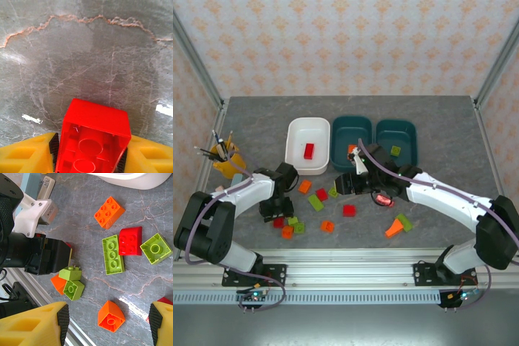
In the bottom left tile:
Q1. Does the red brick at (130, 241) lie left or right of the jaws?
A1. Right.

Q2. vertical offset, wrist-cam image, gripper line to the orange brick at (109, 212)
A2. Up: 1.9 centimetres.

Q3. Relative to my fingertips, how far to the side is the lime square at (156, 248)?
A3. Right: 6.6 centimetres.

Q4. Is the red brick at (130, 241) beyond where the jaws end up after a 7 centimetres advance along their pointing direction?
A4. Yes.

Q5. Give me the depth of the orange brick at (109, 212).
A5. 25.9 centimetres.

